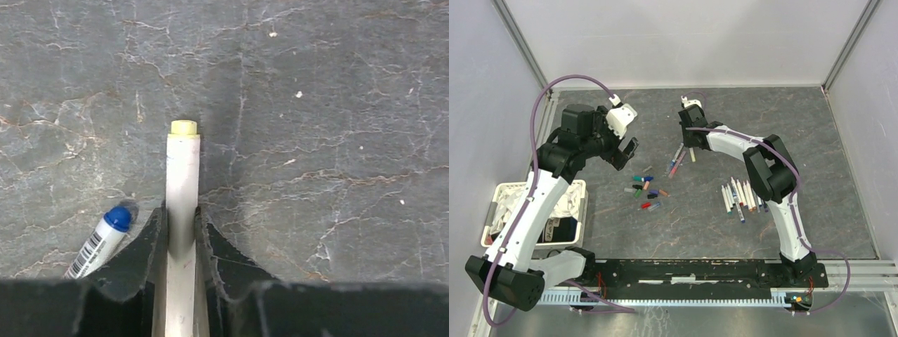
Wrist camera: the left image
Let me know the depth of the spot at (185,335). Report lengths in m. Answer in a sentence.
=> Relative to the camera, the spot at (185,335) sits at a depth of 0.149 m.
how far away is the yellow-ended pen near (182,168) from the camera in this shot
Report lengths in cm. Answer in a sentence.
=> From where the picture was taken, the yellow-ended pen near (182,168) is about 13.6 cm away.
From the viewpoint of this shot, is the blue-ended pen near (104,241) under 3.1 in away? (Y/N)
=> N.
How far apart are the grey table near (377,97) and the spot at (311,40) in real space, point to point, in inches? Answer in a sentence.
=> The segment joining the grey table near (377,97) and the spot at (311,40) has a length of 1.4 in.
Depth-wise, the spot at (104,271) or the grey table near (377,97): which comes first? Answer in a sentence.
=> Of the two, the spot at (104,271) and the grey table near (377,97), the one nearest the camera is the spot at (104,271).
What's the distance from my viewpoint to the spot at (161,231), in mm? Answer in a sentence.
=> The spot at (161,231) appears at a camera distance of 112 mm.
